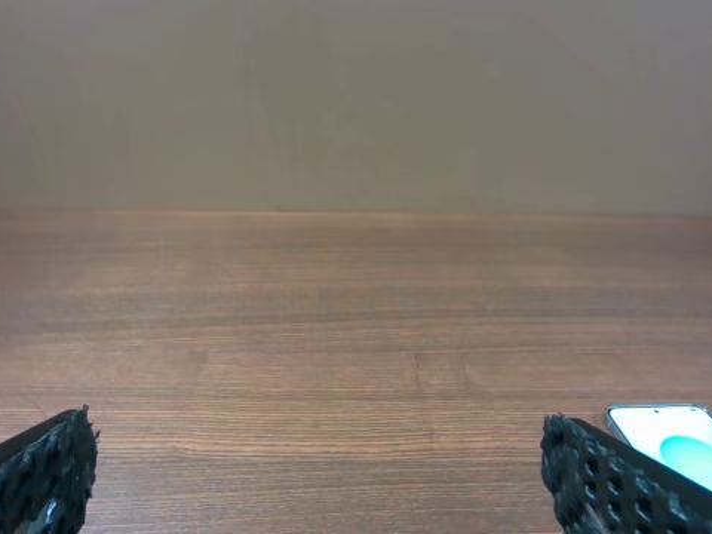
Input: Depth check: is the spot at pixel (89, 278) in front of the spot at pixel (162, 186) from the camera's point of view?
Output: Yep.
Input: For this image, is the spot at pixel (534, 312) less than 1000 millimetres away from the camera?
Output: Yep.
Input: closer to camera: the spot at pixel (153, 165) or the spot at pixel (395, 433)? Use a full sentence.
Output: The nearer to the camera, of the spot at pixel (153, 165) and the spot at pixel (395, 433), is the spot at pixel (395, 433).
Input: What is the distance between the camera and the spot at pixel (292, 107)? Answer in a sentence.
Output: The camera's distance to the spot at pixel (292, 107) comes out to 563 millimetres.
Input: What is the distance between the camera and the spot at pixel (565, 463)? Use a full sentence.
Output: In camera coordinates, the spot at pixel (565, 463) has a depth of 94 millimetres.
